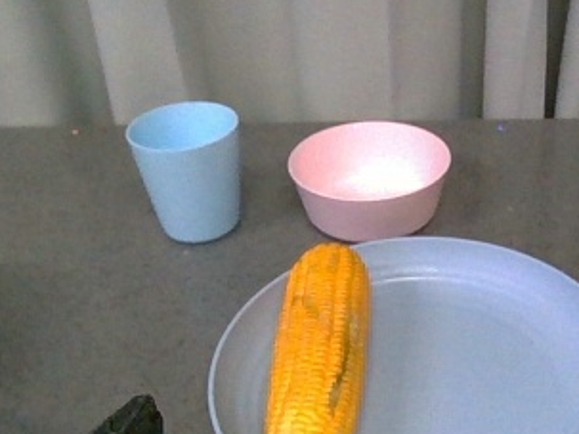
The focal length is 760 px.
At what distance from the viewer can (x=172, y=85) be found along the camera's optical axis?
716 millimetres

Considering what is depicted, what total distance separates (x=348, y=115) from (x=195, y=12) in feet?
0.534

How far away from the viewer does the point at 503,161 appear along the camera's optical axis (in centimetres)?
62.7

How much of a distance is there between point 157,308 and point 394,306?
152 mm

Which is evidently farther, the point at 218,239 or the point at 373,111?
the point at 373,111

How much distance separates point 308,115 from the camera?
0.740 meters

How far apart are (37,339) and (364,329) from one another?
209 mm

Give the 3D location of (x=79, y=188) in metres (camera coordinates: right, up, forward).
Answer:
(-0.167, 0.023, 0.651)

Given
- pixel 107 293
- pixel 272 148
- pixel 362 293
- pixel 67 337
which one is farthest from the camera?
pixel 272 148

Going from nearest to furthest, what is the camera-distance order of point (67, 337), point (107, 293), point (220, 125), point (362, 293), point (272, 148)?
point (362, 293)
point (67, 337)
point (107, 293)
point (220, 125)
point (272, 148)

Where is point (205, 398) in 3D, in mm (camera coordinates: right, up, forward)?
(-45, -100, 428)

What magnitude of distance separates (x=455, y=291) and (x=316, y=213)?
0.124 metres

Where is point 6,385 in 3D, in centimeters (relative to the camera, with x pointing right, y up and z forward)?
(-15.9, -9.6, 45.8)

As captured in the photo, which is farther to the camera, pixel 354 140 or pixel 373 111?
pixel 373 111

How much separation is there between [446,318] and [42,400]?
0.233 metres

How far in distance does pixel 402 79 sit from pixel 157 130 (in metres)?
0.242

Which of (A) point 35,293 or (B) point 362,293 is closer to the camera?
(B) point 362,293

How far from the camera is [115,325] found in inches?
19.41

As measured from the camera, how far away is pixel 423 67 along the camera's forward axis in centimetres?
69.5

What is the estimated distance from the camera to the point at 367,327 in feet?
1.376

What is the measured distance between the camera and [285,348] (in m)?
0.392

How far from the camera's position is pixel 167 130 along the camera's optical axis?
1.881ft

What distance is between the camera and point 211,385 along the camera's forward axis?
0.395 metres
